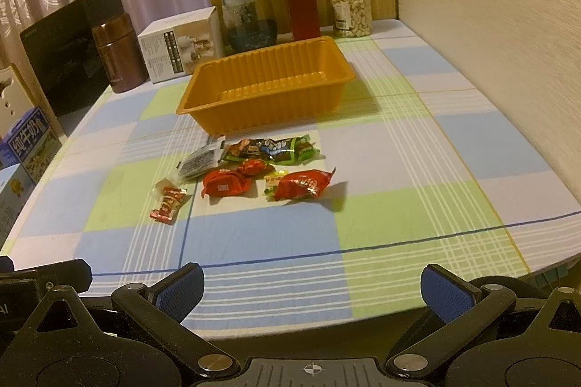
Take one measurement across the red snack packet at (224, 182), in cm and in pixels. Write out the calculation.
True size ≈ 6.0 cm
Endpoints: (202, 183), (250, 182)
Size in the image = √((250 - 202)² + (183 - 182)²) = 48 px
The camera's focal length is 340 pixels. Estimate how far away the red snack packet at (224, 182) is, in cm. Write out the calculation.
Depth = focal length × true size / size in the image = 340 × 6.0 / 48 = 42.5 cm
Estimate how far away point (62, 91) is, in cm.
92.0
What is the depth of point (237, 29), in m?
0.719
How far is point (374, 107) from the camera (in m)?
0.516
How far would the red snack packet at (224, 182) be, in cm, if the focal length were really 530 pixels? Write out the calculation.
Depth = focal length × true size / size in the image = 530 × 6.0 / 48 = 66.2 cm
